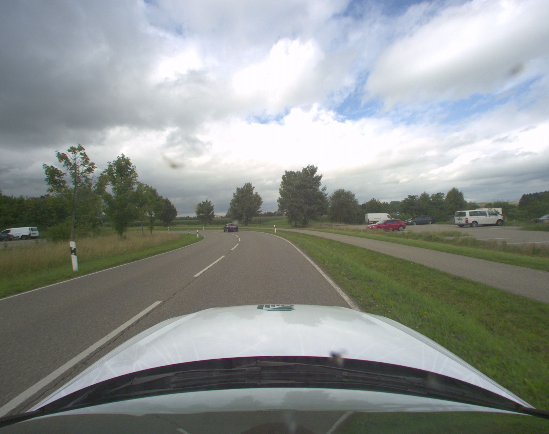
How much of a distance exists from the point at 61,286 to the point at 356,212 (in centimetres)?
5782

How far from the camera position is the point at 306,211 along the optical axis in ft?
127

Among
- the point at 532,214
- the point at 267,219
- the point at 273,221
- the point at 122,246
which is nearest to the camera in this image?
the point at 122,246

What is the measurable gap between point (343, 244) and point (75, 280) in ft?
42.8

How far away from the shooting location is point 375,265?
8949 millimetres

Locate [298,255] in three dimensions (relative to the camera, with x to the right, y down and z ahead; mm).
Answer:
(1003, 1587, 9296)

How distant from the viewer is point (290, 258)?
8.88 metres

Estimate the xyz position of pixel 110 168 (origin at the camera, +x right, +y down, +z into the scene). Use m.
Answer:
(-14.01, -4.04, 19.17)

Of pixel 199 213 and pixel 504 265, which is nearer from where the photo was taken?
pixel 504 265

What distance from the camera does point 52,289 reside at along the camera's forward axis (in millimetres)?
5396

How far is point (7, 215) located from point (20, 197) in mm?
5618

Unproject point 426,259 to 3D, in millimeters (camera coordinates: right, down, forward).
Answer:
(5926, 1655, 8826)

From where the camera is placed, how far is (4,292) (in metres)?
5.12

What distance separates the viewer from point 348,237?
19212 millimetres

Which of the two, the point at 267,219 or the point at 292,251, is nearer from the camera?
the point at 292,251

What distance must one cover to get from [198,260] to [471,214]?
3076 cm

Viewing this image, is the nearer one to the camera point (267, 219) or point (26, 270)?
point (26, 270)

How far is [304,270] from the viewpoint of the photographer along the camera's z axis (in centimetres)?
678

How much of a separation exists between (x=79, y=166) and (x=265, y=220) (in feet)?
203

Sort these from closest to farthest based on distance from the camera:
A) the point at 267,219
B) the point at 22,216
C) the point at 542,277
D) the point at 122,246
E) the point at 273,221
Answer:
the point at 542,277 → the point at 122,246 → the point at 22,216 → the point at 273,221 → the point at 267,219

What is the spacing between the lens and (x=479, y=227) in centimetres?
2486

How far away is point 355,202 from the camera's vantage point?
50906mm

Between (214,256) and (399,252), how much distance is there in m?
8.63
